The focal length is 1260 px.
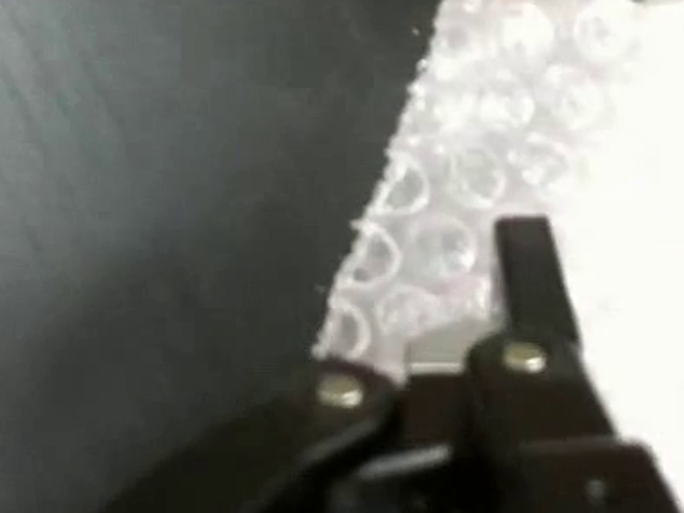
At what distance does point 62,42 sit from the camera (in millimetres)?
203

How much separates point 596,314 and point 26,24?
106 mm

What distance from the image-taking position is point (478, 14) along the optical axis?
21.5cm

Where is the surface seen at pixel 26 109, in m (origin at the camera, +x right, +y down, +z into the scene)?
(-0.050, -0.024, 0.202)

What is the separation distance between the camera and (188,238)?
20.7 cm

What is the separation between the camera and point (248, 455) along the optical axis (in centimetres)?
11.2

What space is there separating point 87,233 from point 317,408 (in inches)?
3.78

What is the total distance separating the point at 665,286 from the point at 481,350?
0.102 meters

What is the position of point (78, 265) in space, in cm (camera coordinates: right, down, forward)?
(-4.1, 0.1, 20.3)

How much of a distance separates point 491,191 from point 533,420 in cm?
10.5

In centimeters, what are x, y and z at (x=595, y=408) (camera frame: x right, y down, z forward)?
(2.3, 1.4, 11.7)

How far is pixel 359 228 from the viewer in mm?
212

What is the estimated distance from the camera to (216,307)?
0.680 ft

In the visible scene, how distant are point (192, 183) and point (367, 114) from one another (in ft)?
0.104

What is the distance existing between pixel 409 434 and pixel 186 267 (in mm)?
89

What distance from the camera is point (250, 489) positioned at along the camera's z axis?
0.107m

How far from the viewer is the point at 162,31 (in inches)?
8.15

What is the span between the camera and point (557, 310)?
5.49 inches
